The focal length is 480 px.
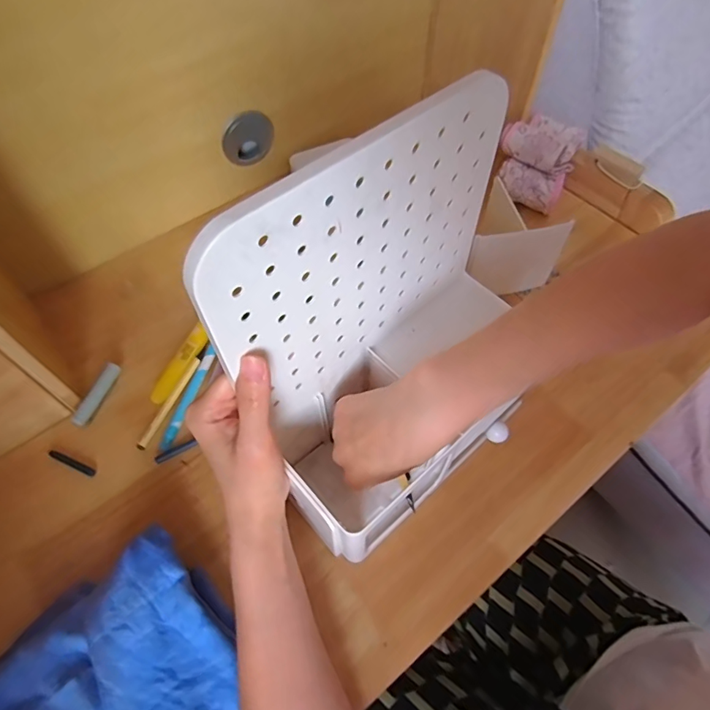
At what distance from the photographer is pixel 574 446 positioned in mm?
444

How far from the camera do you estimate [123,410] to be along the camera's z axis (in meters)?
0.458

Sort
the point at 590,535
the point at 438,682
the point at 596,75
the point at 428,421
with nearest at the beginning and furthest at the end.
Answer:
the point at 428,421 → the point at 438,682 → the point at 596,75 → the point at 590,535

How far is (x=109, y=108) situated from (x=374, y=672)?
0.557 m

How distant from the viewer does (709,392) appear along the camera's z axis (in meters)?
0.794

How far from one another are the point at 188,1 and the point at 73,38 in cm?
11.1

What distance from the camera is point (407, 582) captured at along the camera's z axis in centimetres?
38.1

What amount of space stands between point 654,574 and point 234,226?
3.953 ft

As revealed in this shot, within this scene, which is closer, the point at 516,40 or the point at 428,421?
the point at 428,421

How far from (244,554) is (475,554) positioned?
0.194m

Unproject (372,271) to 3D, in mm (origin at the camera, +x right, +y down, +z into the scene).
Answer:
(11, -54, 309)

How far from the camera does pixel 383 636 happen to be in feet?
1.203

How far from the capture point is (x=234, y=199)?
610 millimetres

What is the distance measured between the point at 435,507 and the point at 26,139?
50.8 cm

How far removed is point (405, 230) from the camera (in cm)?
30.2

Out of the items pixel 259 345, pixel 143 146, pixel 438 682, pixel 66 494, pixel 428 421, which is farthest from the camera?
pixel 438 682

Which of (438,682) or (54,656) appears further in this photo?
(438,682)

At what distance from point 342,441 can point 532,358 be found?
0.143 meters

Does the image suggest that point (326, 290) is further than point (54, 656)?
No

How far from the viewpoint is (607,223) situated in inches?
23.35

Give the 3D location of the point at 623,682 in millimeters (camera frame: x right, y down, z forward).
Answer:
(247, 301, 452)

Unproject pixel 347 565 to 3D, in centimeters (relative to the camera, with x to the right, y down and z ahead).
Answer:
(-0.7, 16.9, 38.9)

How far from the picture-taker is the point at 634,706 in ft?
1.380
